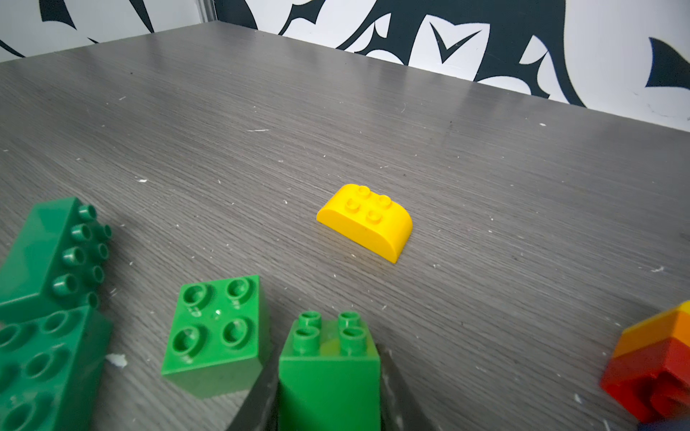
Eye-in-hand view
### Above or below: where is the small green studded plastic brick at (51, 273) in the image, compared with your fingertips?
above

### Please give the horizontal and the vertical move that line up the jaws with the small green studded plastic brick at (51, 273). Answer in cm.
left 12.6; up 1.9

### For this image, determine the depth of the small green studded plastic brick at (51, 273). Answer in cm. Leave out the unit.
10.7

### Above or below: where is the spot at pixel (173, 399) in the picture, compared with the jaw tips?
below

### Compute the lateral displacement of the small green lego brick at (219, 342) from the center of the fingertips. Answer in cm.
left 4.2

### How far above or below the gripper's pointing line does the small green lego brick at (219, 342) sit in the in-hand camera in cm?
up 1.0

